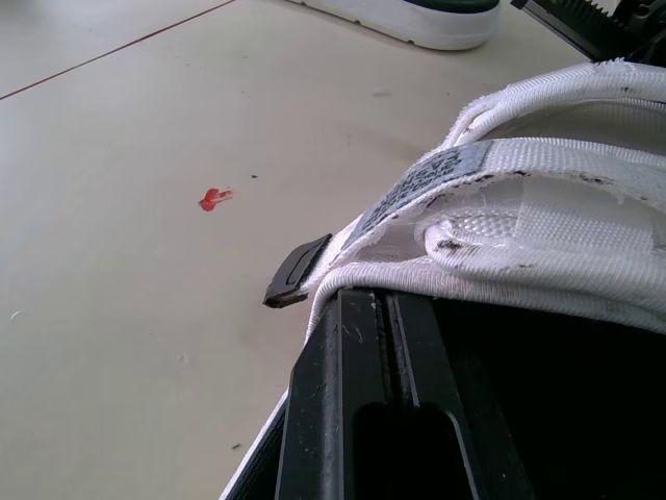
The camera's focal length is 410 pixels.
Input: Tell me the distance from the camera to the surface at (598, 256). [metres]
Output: Depth: 0.061 meters.
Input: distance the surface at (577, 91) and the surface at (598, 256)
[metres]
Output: Close to 0.035 meters.
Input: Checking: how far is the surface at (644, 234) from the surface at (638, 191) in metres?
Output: Estimated: 0.007 meters.
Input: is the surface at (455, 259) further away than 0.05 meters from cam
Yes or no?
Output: Yes.
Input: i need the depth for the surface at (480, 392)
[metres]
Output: I'd estimate 0.061 meters.
